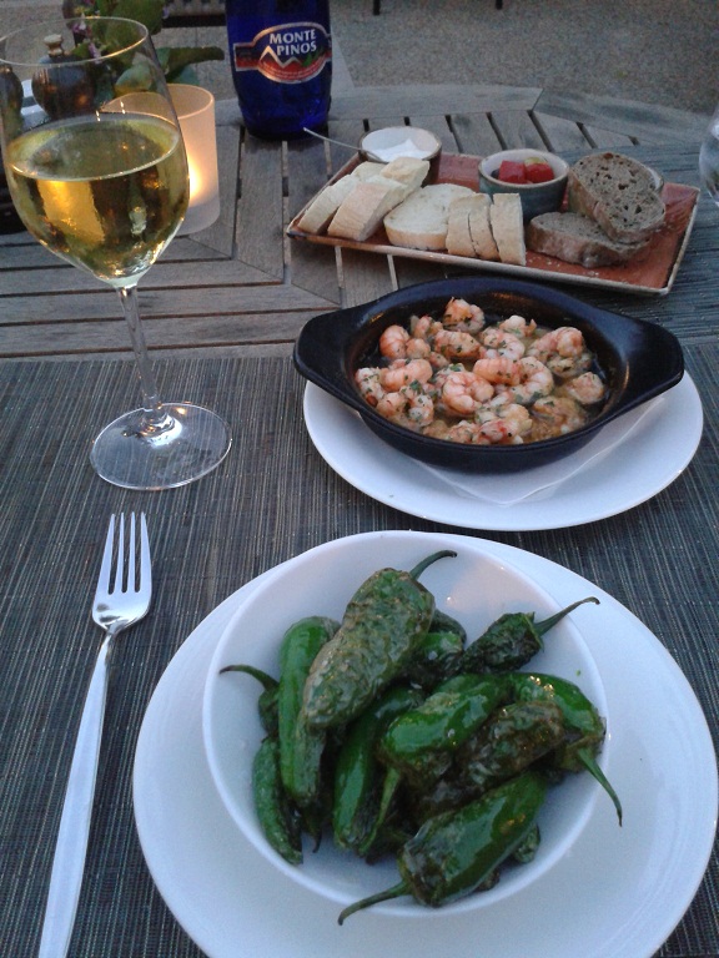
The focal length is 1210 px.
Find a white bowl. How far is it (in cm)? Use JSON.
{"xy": [330, 595], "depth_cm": 50.3}
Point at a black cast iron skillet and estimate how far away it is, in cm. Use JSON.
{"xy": [602, 329], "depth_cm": 67.0}
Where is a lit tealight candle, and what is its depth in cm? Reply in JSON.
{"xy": [199, 154], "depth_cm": 87.2}
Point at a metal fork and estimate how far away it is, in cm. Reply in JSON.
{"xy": [84, 767], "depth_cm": 48.2}
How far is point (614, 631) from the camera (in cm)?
52.0
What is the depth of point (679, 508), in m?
0.60
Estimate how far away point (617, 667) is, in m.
0.51
